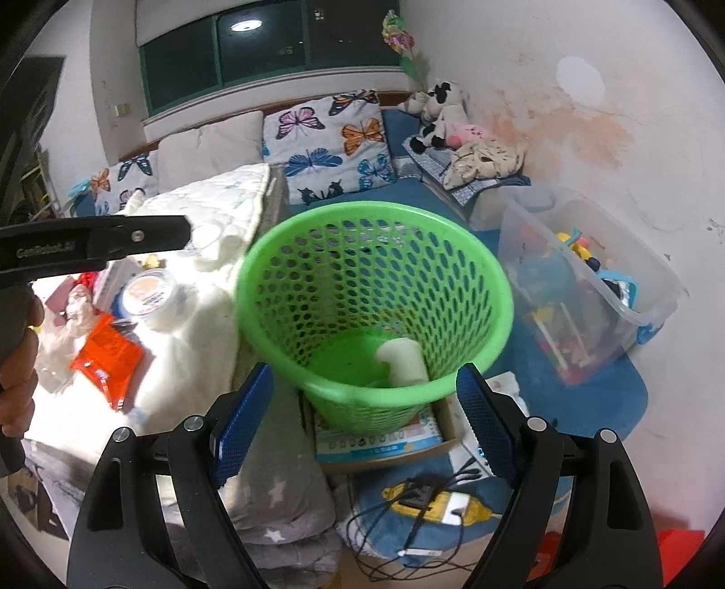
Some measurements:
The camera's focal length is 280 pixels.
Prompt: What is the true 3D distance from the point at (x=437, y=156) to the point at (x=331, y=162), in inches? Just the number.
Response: 18

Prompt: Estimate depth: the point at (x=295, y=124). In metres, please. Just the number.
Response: 1.03

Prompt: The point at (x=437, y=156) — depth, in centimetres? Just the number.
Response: 105

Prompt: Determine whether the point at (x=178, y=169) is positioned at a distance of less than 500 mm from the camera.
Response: no

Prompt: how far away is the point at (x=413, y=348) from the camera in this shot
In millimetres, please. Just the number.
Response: 404

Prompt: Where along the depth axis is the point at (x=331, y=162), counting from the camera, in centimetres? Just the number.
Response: 111

